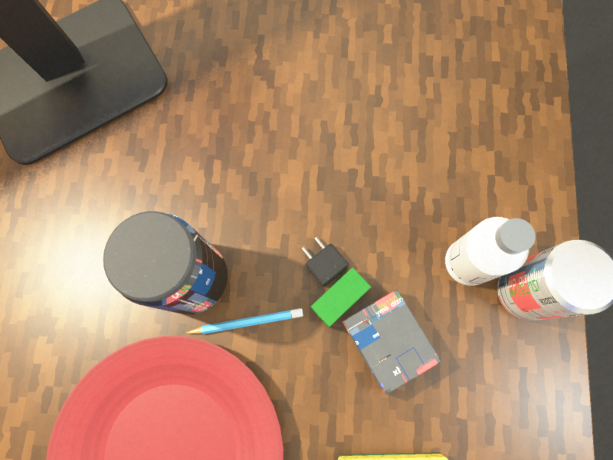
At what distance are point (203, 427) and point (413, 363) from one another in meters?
0.234

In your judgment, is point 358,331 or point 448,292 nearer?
point 358,331

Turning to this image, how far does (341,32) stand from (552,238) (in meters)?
0.369

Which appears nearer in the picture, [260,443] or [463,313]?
[260,443]

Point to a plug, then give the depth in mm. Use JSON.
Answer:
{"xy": [326, 263], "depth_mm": 524}

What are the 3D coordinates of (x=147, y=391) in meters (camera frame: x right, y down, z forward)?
(-0.174, 0.177, 0.507)

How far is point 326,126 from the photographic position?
0.580 metres

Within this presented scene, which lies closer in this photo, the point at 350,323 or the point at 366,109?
the point at 350,323

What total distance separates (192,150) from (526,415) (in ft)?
1.596

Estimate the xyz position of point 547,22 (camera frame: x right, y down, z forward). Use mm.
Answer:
(315, -271, 605)

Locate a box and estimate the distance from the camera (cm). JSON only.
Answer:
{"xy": [391, 342], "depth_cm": 48.9}

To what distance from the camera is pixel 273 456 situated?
472 mm

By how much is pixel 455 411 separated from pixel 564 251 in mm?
207

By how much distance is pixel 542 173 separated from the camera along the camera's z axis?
0.556 m

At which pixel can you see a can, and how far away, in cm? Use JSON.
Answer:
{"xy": [559, 283], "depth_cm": 40.4}

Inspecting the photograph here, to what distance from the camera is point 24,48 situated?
538mm

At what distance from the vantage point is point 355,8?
24.40 inches

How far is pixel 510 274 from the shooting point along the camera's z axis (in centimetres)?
49.0

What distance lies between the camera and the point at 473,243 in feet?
1.446

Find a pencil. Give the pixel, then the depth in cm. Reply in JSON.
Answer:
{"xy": [248, 321], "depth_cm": 51.7}

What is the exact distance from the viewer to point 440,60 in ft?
1.960
